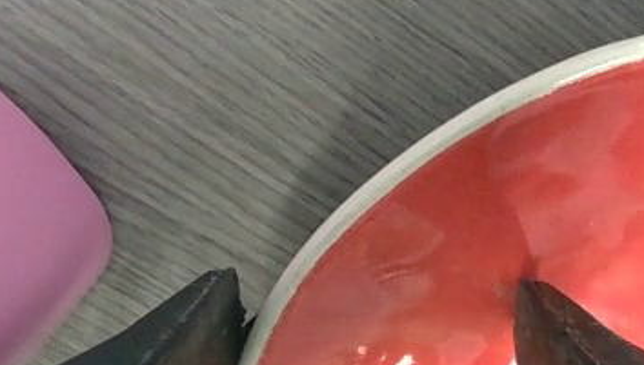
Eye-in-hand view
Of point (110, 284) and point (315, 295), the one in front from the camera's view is point (315, 295).
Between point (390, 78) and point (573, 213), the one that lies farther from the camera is point (390, 78).
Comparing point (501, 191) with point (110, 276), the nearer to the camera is point (501, 191).
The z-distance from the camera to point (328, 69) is 6.3 inches.
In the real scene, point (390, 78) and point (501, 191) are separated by 1.6 inches, point to point.
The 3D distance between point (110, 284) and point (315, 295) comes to 2.5 inches.
